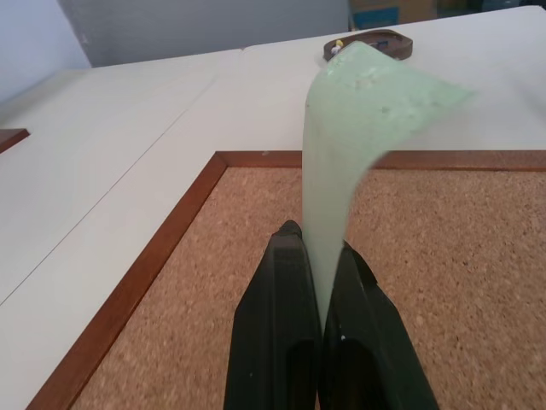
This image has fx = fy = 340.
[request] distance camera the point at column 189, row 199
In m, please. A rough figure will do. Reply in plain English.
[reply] The point at column 189, row 199 sits 0.22 meters from the camera.
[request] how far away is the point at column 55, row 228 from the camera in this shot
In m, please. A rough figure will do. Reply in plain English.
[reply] The depth of the point at column 55, row 228 is 0.24 meters.
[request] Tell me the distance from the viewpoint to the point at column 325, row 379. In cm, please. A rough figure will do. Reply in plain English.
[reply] From the viewpoint of this photo, the point at column 325, row 379 is 6 centimeters away.
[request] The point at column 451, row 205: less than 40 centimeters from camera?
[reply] yes
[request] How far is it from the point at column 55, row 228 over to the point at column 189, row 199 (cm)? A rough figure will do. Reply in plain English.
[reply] Taking depth into account, the point at column 55, row 228 and the point at column 189, row 199 are 11 centimeters apart.
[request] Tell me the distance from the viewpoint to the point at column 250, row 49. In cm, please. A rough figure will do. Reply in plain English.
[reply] From the viewpoint of this photo, the point at column 250, row 49 is 52 centimeters away.
